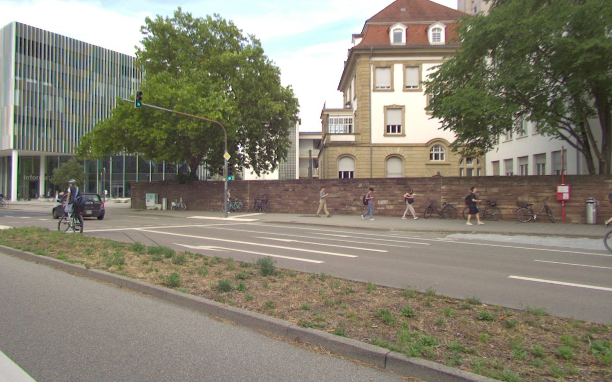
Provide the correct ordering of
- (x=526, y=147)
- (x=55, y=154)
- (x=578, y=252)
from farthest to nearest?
(x=55, y=154)
(x=526, y=147)
(x=578, y=252)

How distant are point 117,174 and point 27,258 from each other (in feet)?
236

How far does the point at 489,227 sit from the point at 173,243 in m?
13.7

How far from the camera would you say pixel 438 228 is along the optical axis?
728 inches

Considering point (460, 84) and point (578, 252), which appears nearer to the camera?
point (578, 252)

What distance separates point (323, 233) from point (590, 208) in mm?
12191

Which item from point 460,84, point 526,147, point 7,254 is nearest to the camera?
point 7,254

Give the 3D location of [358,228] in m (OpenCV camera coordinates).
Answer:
(2.35, 1.62, 18.74)

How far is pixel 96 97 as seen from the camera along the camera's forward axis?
72753 millimetres

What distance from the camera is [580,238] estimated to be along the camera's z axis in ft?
53.0

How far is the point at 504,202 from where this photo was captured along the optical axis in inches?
856

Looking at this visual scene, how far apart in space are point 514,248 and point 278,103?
21860 mm

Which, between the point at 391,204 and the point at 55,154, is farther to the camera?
the point at 55,154

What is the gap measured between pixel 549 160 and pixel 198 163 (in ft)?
89.4

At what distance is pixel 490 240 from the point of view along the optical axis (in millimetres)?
15473

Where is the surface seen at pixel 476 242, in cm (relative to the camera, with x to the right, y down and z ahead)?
(589, 173, 1493)

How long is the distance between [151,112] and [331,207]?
1332cm

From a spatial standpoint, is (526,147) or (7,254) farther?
(526,147)

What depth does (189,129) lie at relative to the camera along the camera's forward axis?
2575 cm

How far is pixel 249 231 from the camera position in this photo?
55.7ft

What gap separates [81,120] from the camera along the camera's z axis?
70644mm

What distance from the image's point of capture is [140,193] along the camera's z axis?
35.4 m

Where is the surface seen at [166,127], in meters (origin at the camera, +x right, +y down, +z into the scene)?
(-9.09, -4.02, 26.05)
